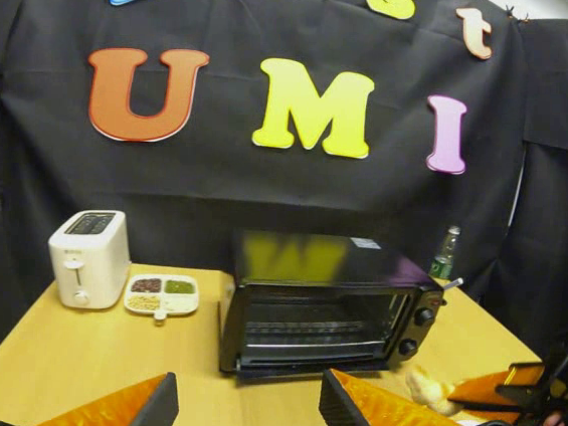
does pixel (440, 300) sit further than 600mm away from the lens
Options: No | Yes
No
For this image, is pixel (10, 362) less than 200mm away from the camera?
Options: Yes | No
No
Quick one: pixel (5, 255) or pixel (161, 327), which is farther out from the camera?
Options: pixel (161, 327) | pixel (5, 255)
pixel (5, 255)
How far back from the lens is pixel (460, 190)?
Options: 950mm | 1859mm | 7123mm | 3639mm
950mm
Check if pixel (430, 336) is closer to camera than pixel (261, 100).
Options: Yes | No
Yes
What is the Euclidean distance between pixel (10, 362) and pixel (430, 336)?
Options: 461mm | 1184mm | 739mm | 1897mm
739mm
